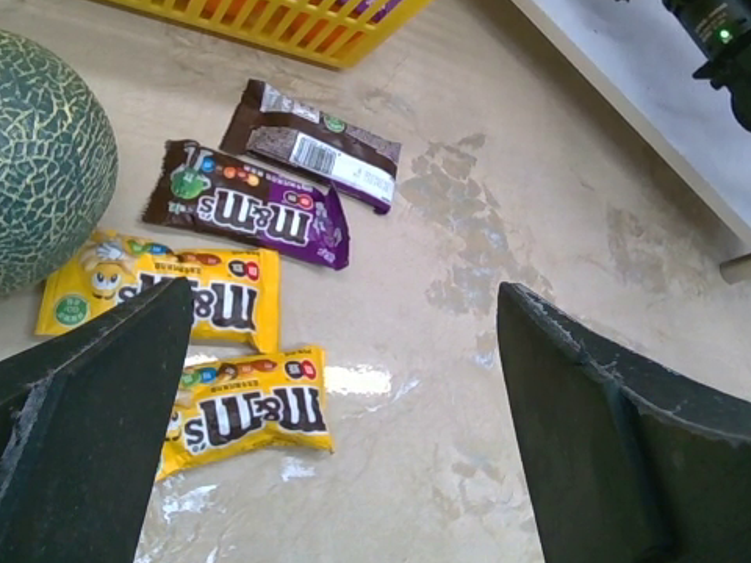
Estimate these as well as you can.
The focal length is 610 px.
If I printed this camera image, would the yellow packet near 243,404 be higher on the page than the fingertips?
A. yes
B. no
B
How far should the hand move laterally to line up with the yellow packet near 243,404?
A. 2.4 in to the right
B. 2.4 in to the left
B
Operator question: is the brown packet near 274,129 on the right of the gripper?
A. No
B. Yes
A
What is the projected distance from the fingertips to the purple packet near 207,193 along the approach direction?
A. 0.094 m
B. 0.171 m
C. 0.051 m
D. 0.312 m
B
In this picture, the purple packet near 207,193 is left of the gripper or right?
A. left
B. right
A
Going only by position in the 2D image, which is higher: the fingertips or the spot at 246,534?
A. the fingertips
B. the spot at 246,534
A
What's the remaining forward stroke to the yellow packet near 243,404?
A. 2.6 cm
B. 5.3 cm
B
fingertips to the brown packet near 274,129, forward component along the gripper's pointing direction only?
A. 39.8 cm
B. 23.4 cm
B
